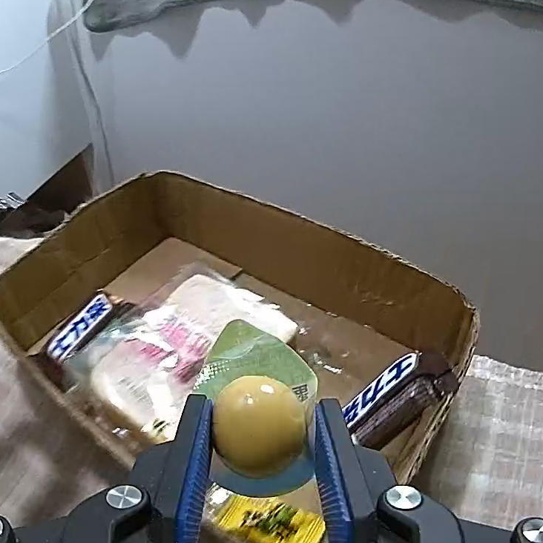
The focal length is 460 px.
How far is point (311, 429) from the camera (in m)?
0.117
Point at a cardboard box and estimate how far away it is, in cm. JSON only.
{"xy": [363, 305], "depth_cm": 28.0}
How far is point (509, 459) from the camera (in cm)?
22.0
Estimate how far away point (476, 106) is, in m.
0.528
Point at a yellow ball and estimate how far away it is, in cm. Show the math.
Location: (260, 420)
Opposite edges: (254, 477), (263, 376)
Size in pixels = √((263 - 254)² + (477 - 376)²) = 101 px
Real size ≈ 2.7 cm
Distance = focal length × real size / size in pixels = 460 × 2.7 / 101 = 12.3 cm
